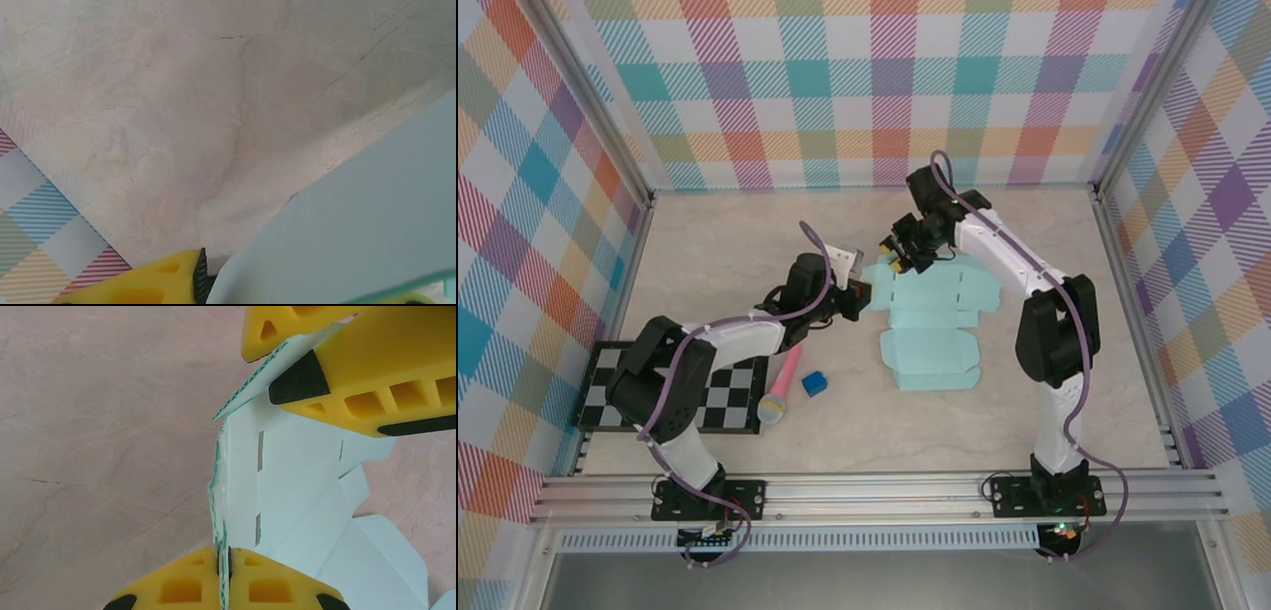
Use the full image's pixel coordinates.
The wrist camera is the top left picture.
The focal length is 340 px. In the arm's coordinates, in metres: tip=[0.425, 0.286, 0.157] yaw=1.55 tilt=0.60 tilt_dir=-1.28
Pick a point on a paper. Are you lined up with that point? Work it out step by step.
Paper: at (393, 214)
Spot straight below the gripper: (376, 70)
Offset right in the image ~ 0.030 m
Offset up in the image ~ 0.037 m (measured in the arm's xy plane; from this camera angle, the point appears below the landing spot)
Image right, in the arm's axes = (cos(yaw), sin(yaw)) = (cos(1.55), sin(1.55)) = (0.021, 1.000)
Image up, in the arm's axes = (-sin(yaw), cos(yaw)) = (-1.000, 0.021)
Move = offset right * image right + offset up * image up = 0.030 * (0.021, 1.000) + 0.037 * (-1.000, 0.021) = (-0.036, 0.031) m
New position = tip + move = (0.425, 0.286) + (-0.036, 0.031) = (0.389, 0.317) m
Length of the move = sqrt((-0.036)**2 + 0.031**2) = 0.048 m
Lined up (within 0.02 m)? 0.048 >= 0.02, so no
